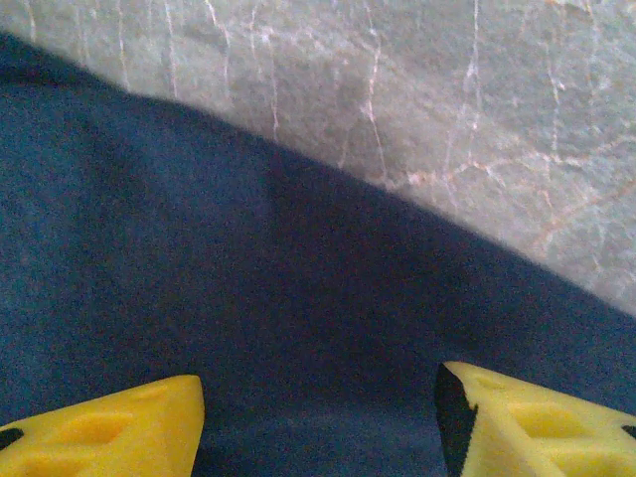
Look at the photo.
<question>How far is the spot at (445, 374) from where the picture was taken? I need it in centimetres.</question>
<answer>8.7 cm</answer>
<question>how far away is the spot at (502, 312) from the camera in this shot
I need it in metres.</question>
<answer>0.105 m</answer>
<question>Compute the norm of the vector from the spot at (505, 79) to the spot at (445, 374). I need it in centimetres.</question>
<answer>6.8 cm</answer>
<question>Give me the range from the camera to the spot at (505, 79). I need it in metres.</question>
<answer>0.088 m</answer>
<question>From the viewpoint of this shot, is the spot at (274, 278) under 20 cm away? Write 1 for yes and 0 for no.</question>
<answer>1</answer>
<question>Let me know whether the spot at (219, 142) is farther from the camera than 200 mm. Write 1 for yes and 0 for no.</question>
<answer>0</answer>
